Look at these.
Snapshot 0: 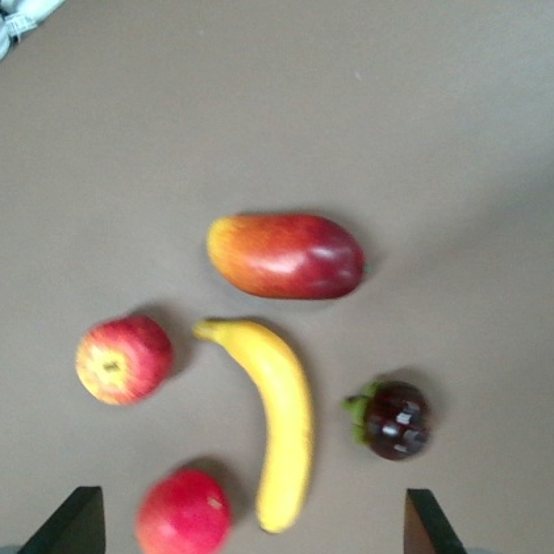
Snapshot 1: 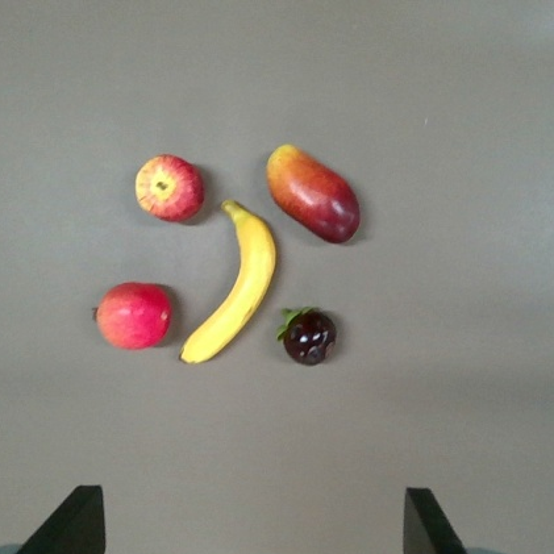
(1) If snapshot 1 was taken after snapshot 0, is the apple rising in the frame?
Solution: Yes
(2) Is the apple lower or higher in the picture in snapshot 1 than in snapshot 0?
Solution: Higher
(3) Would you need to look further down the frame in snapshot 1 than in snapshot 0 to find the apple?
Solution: No
